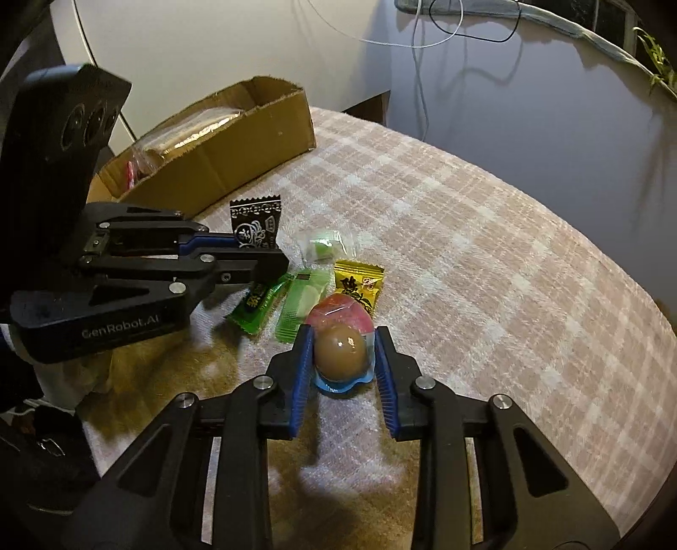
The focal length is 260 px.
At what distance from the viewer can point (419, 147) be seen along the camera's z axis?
0.220 metres

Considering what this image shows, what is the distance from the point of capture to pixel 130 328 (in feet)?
0.230

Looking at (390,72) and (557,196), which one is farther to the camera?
(390,72)

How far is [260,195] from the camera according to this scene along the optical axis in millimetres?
211

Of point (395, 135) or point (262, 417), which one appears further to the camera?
point (395, 135)

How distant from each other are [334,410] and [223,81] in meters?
0.483

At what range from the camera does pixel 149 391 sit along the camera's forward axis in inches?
4.98

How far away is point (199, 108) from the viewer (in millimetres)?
265

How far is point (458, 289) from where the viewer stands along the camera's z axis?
141mm

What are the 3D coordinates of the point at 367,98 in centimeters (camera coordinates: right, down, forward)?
(7.3, -44.5, 58.2)

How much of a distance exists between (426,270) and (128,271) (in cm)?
15.5

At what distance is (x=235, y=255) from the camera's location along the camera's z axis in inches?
4.95

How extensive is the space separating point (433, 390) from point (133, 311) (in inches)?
4.13

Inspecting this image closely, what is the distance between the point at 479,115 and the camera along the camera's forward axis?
0.481 m

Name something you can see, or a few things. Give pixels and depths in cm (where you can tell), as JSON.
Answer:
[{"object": "green wrapper", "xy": [301, 303], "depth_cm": 14.7}, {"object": "checked tablecloth", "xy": [486, 254], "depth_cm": 15.0}, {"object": "brown egg-shaped sweet", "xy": [340, 353], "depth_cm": 10.7}, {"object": "yellow candy packet", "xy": [357, 281], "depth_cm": 14.0}, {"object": "darker green stick packet", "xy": [257, 306], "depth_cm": 14.8}, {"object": "small clear-wrapped green sweet", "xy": [324, 246]}]

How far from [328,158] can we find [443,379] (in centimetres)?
20.1

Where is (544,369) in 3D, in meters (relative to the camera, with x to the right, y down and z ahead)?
(0.116, 0.058, 0.105)

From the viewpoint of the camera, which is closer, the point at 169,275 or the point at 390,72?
the point at 169,275
